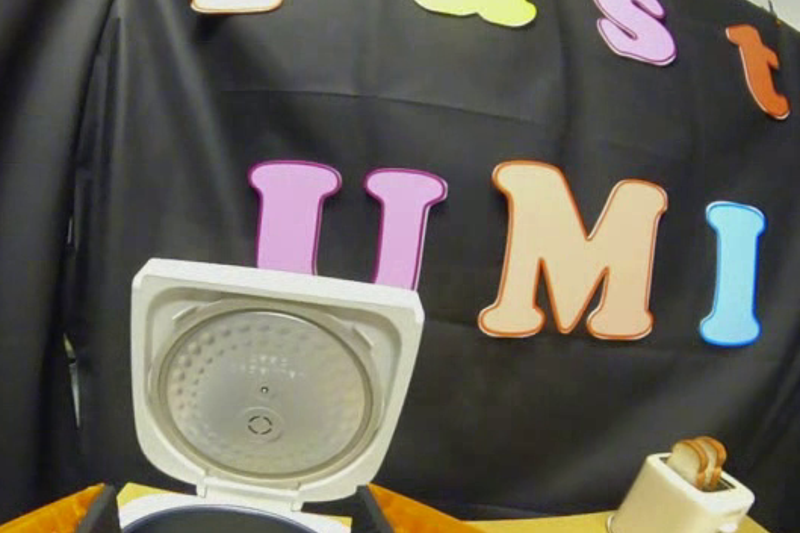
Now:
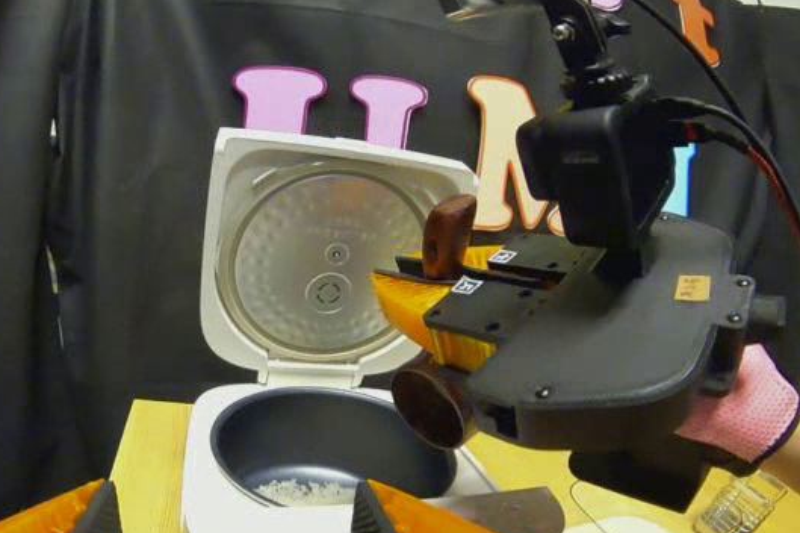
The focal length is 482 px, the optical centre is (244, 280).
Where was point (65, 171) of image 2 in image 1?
[81, 266]
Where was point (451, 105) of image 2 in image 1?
[475, 197]
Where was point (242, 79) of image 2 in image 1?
[258, 175]
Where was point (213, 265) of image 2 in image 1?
[144, 393]
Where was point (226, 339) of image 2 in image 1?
[163, 456]
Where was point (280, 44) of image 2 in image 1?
[294, 136]
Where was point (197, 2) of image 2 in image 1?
[215, 90]
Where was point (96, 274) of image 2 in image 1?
[102, 364]
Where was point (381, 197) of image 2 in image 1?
[308, 336]
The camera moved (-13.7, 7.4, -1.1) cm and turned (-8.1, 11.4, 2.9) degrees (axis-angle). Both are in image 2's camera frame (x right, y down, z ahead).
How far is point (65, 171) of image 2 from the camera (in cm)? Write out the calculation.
Match in image 1: (81, 266)
Lens distortion: too large to triangulate
Estimated depth ≈ 67.0 cm
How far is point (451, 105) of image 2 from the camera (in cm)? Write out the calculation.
Match in image 1: (475, 197)
Lens distortion: too large to triangulate
Estimated depth ≈ 69.0 cm
